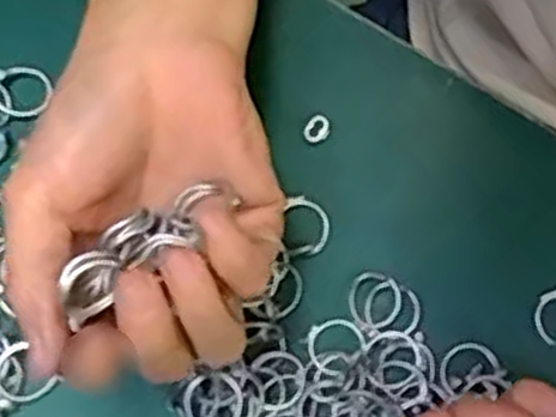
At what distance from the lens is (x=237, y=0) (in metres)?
0.323

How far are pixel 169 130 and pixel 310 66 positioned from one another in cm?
8.9

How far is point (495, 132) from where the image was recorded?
36.5 cm

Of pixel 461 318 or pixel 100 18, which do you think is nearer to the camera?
pixel 100 18

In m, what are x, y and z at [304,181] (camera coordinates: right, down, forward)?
(0.011, -0.011, 0.370)

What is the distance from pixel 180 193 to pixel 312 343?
0.275 ft

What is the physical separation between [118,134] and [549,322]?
16.9cm

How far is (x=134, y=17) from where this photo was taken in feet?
1.018

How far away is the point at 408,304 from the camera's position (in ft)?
1.157

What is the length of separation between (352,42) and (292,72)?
0.027 metres

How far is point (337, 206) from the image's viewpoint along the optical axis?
1.208ft

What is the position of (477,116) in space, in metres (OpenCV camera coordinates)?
(0.080, -0.037, 0.367)

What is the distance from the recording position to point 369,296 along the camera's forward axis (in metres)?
0.356

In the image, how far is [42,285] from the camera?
279 millimetres

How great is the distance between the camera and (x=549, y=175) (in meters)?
0.354

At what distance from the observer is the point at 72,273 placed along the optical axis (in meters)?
0.274

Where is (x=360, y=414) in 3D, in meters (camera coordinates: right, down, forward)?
(0.031, 0.075, 0.345)

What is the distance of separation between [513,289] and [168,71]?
15.1 cm

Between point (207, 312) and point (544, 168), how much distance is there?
0.490 feet
